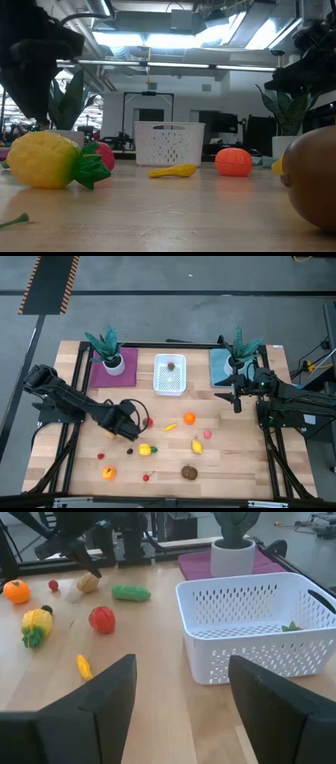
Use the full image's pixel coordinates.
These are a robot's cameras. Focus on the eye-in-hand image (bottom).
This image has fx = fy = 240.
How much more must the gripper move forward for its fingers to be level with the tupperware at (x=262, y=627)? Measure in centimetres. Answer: around 28 cm
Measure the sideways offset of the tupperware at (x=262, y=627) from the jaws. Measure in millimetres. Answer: right by 162 mm
